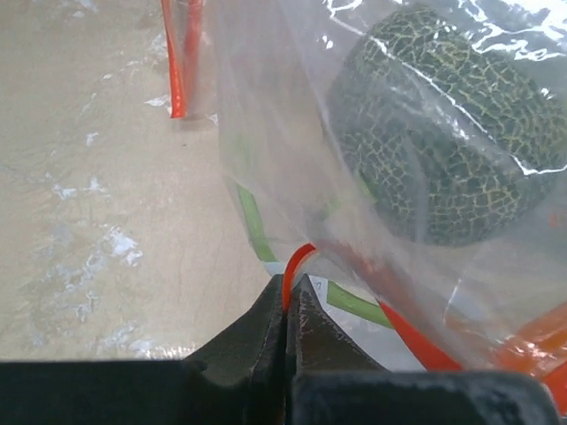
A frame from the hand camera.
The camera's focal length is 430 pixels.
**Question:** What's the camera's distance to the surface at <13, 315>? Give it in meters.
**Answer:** Around 0.363 meters.

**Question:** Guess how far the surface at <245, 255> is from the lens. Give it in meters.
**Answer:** Around 0.371 meters.

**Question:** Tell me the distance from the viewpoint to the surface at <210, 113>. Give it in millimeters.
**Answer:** Around 364 millimeters.

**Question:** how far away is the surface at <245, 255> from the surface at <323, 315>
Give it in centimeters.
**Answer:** Around 27.2 centimeters.

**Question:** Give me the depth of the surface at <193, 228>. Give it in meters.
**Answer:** Around 0.367 meters.

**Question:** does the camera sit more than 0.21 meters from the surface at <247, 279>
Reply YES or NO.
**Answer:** YES.

